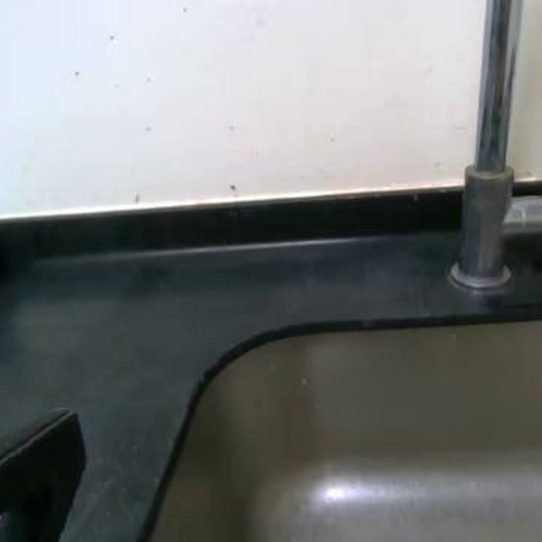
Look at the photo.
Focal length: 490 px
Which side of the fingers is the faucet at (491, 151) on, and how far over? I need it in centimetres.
Right by 12.2 cm
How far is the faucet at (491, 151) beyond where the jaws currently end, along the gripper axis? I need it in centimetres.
30.4 cm
